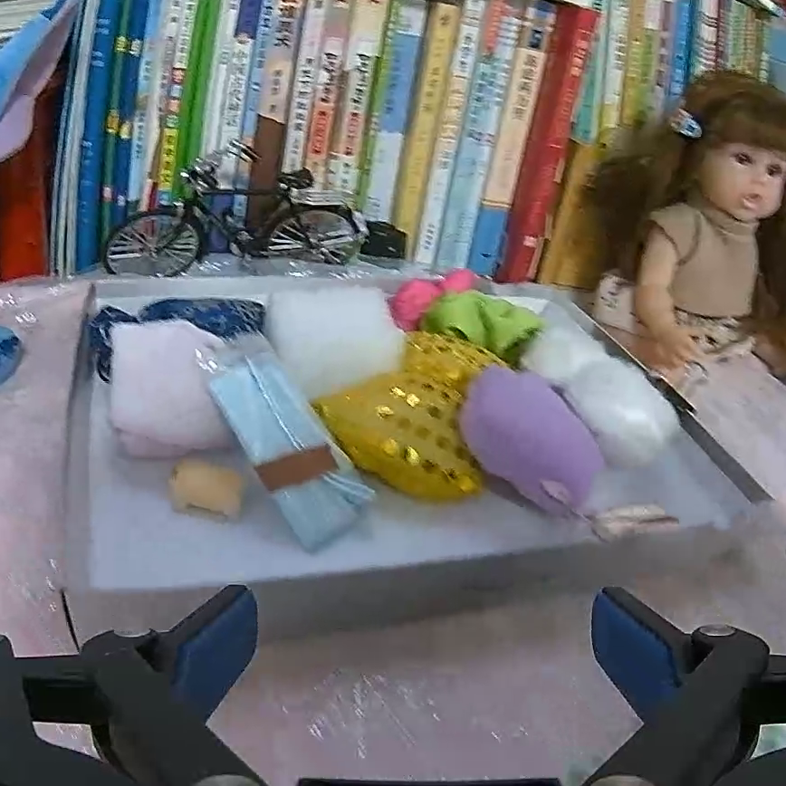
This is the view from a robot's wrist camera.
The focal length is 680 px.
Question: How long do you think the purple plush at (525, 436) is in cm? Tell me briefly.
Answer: Best guess, 6.6 cm.

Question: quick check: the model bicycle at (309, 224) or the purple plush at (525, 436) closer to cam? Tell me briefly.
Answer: Looks like the purple plush.

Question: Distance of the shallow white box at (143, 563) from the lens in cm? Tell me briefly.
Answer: About 23.4 cm.

